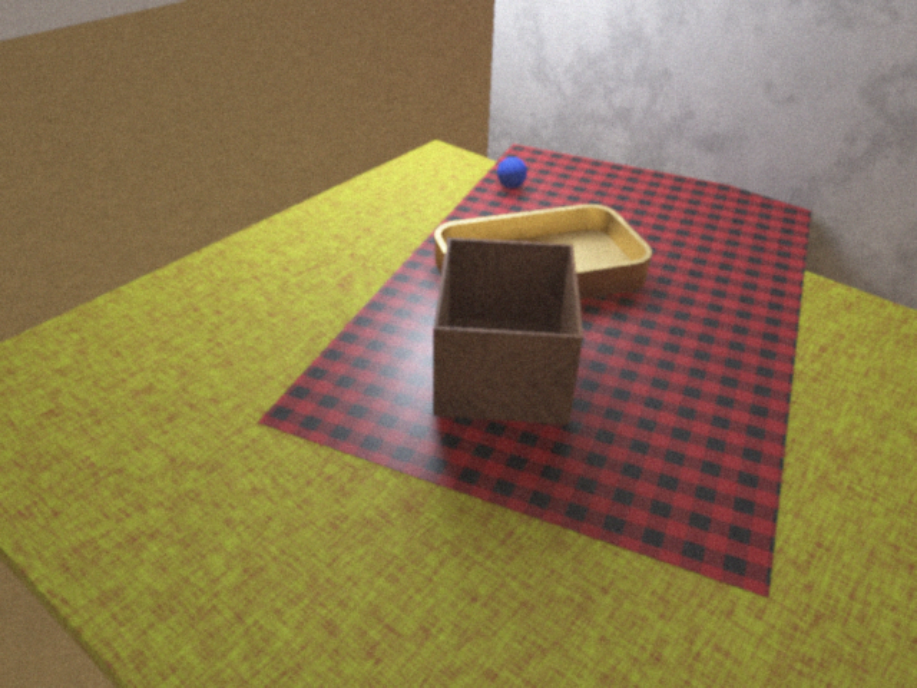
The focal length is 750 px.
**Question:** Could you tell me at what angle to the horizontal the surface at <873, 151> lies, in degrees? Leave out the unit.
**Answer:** 90

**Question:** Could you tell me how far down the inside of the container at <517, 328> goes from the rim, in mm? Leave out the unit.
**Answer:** 91

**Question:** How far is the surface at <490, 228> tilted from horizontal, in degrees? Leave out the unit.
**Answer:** 90

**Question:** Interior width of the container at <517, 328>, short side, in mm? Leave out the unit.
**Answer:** 111

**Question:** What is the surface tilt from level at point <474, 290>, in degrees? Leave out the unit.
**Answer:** 90

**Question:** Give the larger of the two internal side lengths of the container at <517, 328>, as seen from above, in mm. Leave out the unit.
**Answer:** 136

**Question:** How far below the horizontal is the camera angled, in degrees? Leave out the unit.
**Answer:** 38

